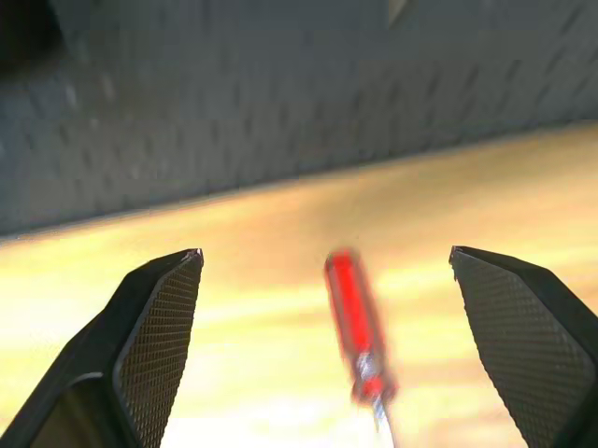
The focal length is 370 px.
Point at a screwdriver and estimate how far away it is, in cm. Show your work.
Position in the image: (351, 303)
Opposite edges: (342, 355), (384, 344)
Apparent size = √((384 - 342)² + (355 - 344)²) = 43 px
Real size ≈ 2.7 cm
Depth = focal length × real size / apparent size = 370 × 2.7 / 43 = 23.2 cm
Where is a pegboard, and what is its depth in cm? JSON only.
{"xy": [171, 100], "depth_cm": 23.8}
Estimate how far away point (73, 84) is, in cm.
22.7
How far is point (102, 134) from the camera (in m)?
0.260
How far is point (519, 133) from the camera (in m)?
0.259
